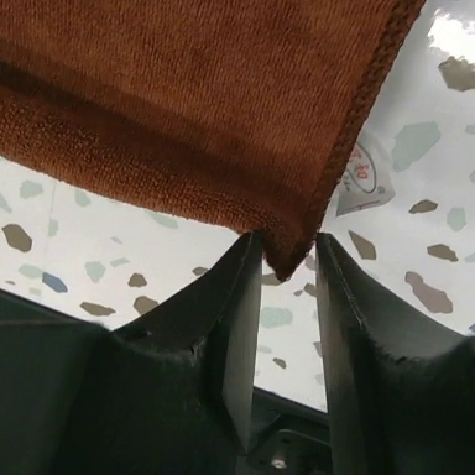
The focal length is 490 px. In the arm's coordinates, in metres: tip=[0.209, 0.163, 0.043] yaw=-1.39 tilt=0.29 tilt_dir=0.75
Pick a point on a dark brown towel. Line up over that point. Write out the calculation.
Dark brown towel: pixel (176, 47)
Where the gripper would land: (298, 198)
Error right in the picture ~ -0.039 m
Error up in the picture ~ 0.049 m
Picture right, in the arm's axes = (cos(yaw), sin(yaw)) = (cos(-1.39), sin(-1.39)) = (0.180, -0.984)
Picture up, in the arm's axes = (-sin(yaw), cos(yaw)) = (0.984, 0.180)
Move = error right * picture right + error up * picture up = -0.039 * (0.180, -0.984) + 0.049 * (0.984, 0.180) = (0.041, 0.047) m
Goal = tip + move = (0.209, 0.163) + (0.041, 0.047) = (0.250, 0.210) m
Distance to move = sqrt(0.041**2 + 0.047**2) = 0.062 m
Lined up before moving (within 0.02 m)? 0.062 >= 0.02, so no
